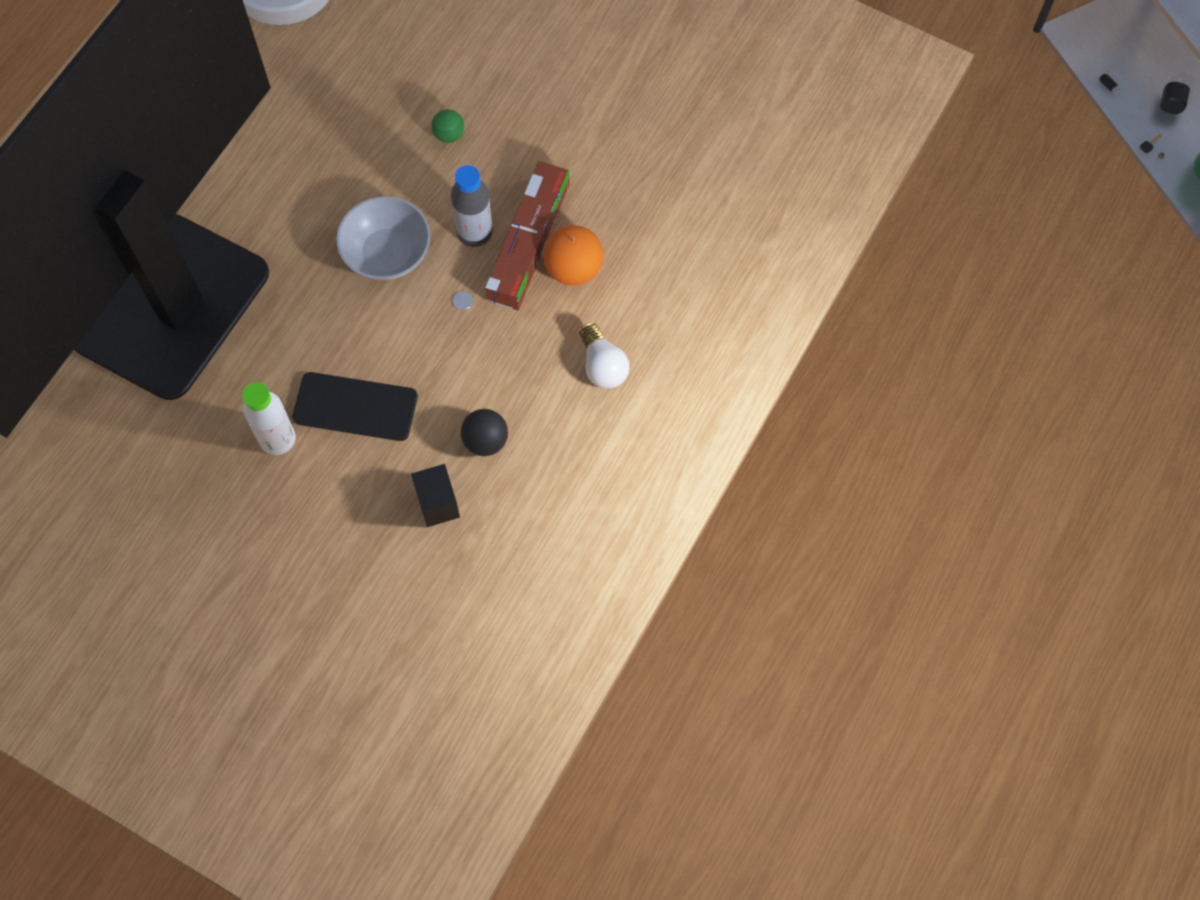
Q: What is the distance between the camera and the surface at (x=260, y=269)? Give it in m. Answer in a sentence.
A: The distance between the camera and the surface at (x=260, y=269) comes out to 1.9 m.
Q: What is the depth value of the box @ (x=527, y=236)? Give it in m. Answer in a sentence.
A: The camera sees the box @ (x=527, y=236) at a depth of 1.9 m.
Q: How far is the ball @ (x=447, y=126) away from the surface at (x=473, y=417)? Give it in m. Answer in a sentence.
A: A straight line from the ball @ (x=447, y=126) to the surface at (x=473, y=417) would be 0.4 m long.
